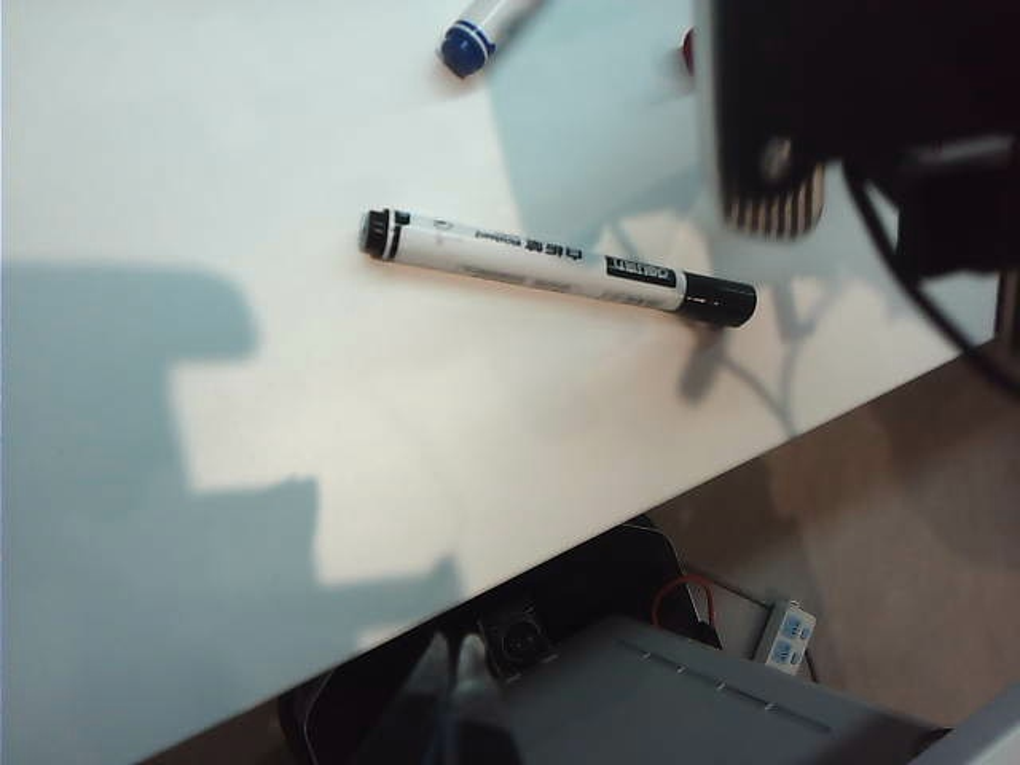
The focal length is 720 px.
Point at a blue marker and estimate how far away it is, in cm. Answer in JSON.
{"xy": [462, 47], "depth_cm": 23.3}
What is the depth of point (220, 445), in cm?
21.6
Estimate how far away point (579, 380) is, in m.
0.26
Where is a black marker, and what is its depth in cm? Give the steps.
Location: (416, 239)
Edges: (553, 291), (562, 245)
Apparent span = √((562 - 553)² + (291 - 245)²) = 47 px
True span ≈ 1.6 cm
Distance = focal length · true span / apparent span = 720 · 1.6 / 47 = 24.5 cm
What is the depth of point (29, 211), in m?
0.20
